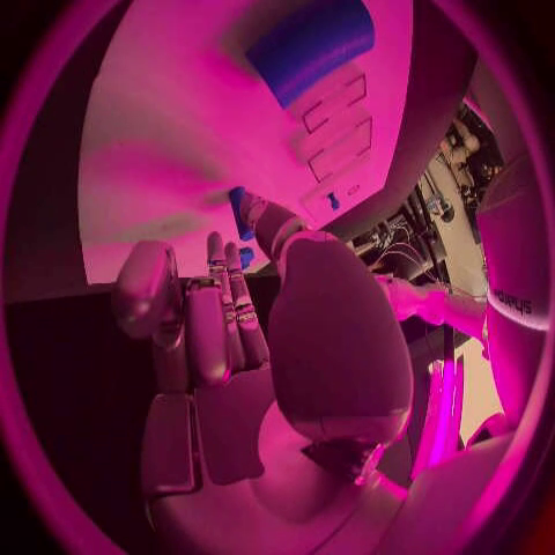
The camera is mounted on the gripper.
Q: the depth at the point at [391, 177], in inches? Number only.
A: 9.8
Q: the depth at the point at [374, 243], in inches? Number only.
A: 61.7
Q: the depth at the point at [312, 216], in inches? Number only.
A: 10.7
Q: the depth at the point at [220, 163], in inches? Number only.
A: 4.3
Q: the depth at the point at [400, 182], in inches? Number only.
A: 11.2
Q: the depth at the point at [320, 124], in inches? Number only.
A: 3.8
